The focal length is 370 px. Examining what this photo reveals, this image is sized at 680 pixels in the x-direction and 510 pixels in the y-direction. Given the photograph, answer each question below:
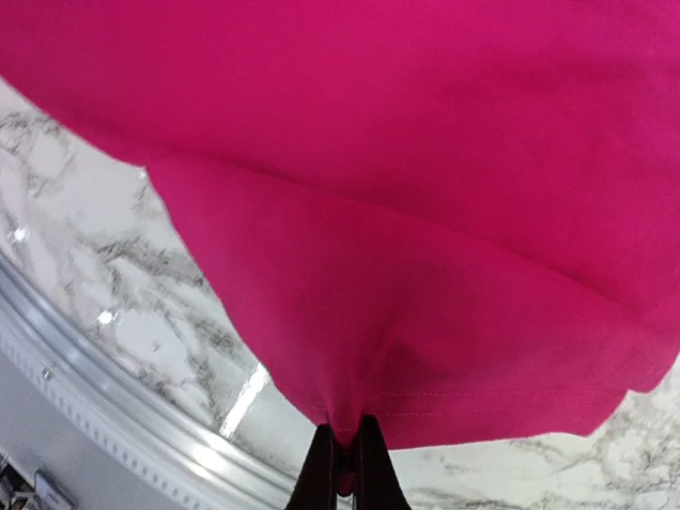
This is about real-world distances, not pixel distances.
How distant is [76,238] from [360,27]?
0.595 ft

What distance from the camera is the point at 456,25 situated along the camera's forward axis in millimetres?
101

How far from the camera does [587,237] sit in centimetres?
11.4

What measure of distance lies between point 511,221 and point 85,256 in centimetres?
21.1

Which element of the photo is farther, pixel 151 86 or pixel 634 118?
pixel 151 86

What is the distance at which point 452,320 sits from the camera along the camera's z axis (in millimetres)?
133

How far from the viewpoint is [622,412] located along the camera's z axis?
135 millimetres

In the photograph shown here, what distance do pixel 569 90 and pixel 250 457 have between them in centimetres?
24.0

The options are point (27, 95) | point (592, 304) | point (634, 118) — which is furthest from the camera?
point (27, 95)

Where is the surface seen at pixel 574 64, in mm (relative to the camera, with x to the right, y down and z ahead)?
(82, -65, 98)

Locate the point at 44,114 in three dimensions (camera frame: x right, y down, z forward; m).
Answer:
(-0.168, -0.080, 0.152)

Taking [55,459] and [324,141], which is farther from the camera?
[55,459]

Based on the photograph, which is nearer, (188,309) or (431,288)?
(431,288)

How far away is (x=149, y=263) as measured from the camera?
16.3 cm

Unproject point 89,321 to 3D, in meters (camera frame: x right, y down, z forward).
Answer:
(-0.155, 0.042, 0.190)

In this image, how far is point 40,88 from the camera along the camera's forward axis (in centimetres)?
13.9

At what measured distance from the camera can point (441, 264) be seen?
0.128 m

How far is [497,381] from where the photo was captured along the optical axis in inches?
5.54

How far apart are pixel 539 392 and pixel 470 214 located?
8.8cm

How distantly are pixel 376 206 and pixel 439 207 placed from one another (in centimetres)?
2.2

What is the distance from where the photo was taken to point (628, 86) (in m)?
0.095

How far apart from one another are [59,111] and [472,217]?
0.670 ft

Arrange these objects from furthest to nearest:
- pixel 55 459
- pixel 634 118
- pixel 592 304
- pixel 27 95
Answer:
pixel 55 459 → pixel 27 95 → pixel 592 304 → pixel 634 118
